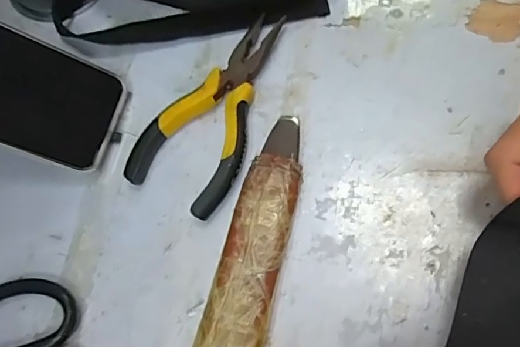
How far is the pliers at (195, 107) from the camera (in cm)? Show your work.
Edges: (284, 17), (130, 183)
Actual size across the line of sight: about 15.9 cm
Size in the image = sqrt((284 - 130)^2 + (183 - 17)^2) = 226 px
Focal length: about 460 px
Distance = focal length * actual size / size in the image = 460 * 15.9 / 226 = 32.4 cm
